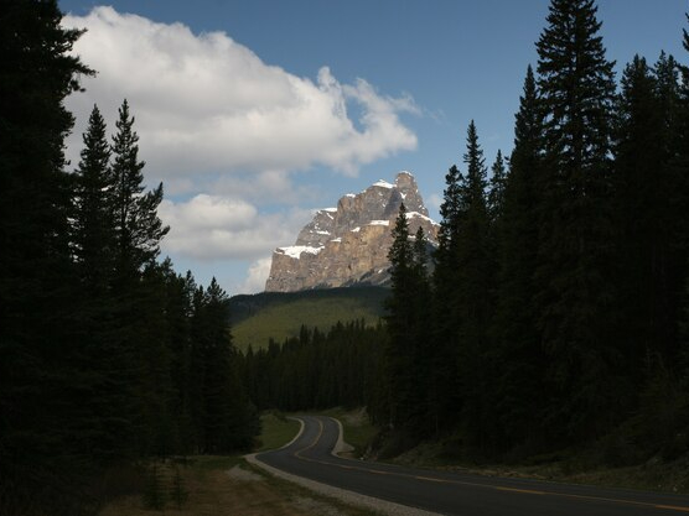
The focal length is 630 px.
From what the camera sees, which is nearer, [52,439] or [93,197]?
[52,439]

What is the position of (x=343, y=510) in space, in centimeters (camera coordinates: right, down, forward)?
(-2, 607, 1513)

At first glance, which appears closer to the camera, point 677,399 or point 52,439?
point 52,439

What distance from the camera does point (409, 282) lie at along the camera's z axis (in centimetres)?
5434

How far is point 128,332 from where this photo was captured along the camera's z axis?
1896 cm

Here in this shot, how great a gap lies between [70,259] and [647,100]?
28817 mm

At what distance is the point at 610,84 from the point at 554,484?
17.5 metres

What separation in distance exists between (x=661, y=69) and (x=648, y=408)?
2917 centimetres

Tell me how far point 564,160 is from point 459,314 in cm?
1833

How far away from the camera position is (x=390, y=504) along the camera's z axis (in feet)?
50.7

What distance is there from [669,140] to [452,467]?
20243 mm

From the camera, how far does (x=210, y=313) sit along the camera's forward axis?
2515 inches

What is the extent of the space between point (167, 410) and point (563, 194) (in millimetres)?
31125

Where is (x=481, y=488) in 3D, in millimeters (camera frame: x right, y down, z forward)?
(3882, 6542, 17972)

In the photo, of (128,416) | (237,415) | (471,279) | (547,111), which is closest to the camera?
(128,416)

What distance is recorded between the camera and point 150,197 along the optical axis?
114 ft

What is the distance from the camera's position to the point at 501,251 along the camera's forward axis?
36.1 metres

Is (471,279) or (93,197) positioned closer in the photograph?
(93,197)

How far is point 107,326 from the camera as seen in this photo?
17.8 metres

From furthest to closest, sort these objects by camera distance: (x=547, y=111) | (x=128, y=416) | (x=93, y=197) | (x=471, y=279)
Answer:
(x=471, y=279) > (x=547, y=111) > (x=128, y=416) > (x=93, y=197)

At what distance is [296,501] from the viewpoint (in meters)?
18.0

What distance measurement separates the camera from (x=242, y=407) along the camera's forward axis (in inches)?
2996

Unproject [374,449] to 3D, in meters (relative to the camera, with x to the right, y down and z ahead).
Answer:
(2.79, 17.73, 58.21)
